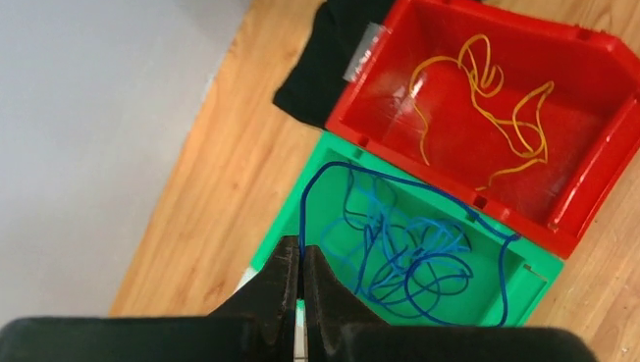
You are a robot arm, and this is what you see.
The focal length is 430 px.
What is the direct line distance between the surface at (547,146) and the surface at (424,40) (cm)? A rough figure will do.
about 12 cm
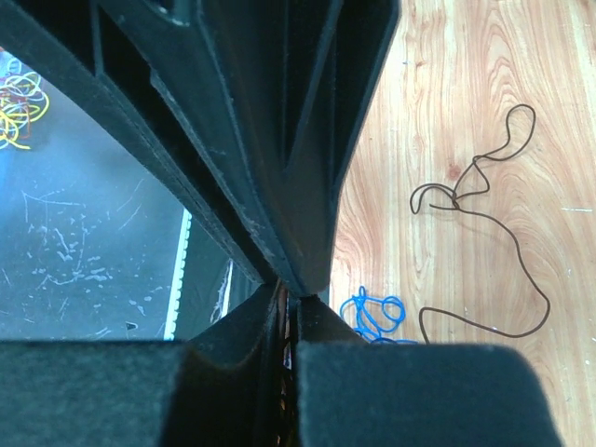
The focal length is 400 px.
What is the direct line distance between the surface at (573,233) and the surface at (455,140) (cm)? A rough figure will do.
about 13 cm
